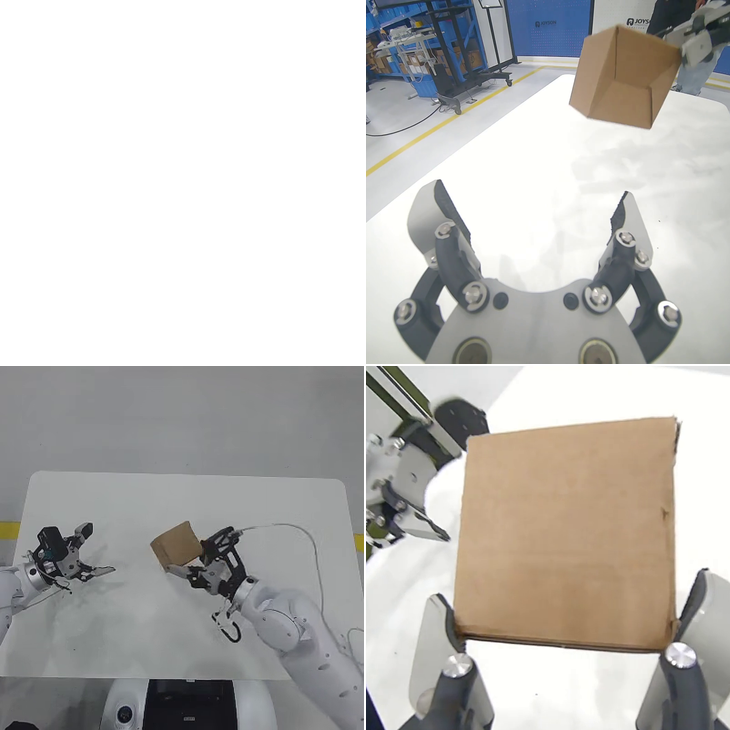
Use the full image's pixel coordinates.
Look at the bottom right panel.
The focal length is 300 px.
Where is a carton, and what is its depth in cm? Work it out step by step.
Pixel: (566, 537)
Edge pixels: (564, 647), (568, 426)
Size in the image = sqrt((568 - 564)^2 + (647 - 426)^2) = 221 px
Physical size ≈ 8.0 cm
Depth = focal length * physical size / size in the image = 300 * 8.0 / 221 = 10.9 cm
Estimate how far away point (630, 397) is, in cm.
39.0
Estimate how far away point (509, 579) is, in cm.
10.6
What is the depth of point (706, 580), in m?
0.097
